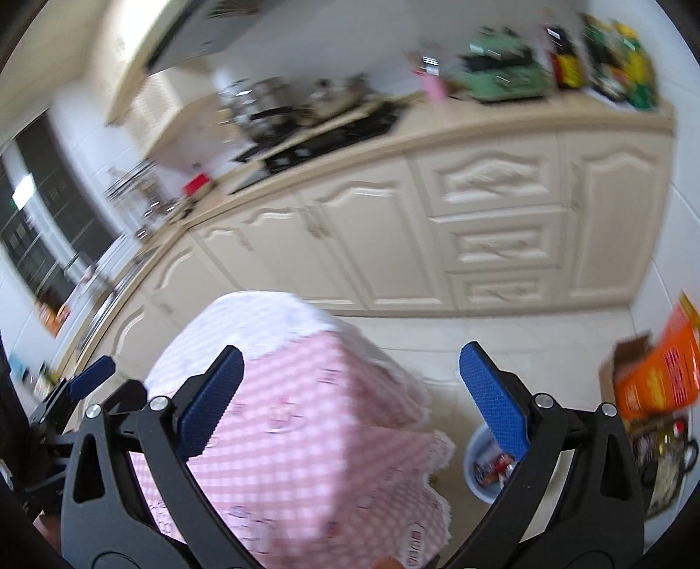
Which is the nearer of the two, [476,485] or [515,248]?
[476,485]

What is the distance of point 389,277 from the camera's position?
1030 mm

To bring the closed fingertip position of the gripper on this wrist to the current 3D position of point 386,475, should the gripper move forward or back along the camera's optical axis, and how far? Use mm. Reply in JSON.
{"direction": "forward", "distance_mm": 138}

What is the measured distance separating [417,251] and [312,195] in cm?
39.0

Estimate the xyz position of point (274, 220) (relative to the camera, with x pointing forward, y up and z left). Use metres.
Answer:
(1.009, 0.192, 0.299)

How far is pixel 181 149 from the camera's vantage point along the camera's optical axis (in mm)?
1624

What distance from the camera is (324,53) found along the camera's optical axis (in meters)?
0.928

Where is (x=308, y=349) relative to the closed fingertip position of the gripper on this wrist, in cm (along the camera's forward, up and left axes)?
(23.3, -7.3, 6.2)

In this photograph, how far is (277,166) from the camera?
1.012m

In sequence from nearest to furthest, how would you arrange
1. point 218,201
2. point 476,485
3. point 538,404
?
point 538,404 → point 476,485 → point 218,201

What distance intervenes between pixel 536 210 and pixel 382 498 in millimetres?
743

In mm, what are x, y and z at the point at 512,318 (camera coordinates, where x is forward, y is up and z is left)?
(965, -199, -663)

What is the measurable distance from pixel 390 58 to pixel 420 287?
97.1cm

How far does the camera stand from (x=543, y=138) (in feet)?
1.519

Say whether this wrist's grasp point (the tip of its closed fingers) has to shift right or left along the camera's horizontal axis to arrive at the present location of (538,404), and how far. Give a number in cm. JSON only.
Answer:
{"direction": "right", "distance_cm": 5.9}

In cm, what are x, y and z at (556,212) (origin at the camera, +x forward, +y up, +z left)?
(57.9, 16.0, -56.5)

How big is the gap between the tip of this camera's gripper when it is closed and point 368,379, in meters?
0.246

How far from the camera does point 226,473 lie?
0.822 ft

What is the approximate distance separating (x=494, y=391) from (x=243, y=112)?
3.892 ft

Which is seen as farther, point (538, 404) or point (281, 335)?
point (281, 335)

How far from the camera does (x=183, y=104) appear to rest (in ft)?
3.292

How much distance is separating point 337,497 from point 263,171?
1.177 m

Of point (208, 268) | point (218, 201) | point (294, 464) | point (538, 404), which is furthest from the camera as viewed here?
point (208, 268)

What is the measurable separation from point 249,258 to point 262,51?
1087 millimetres

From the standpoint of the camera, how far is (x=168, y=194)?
5.333ft

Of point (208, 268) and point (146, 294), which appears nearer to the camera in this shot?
point (146, 294)

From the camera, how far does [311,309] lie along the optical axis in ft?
1.387
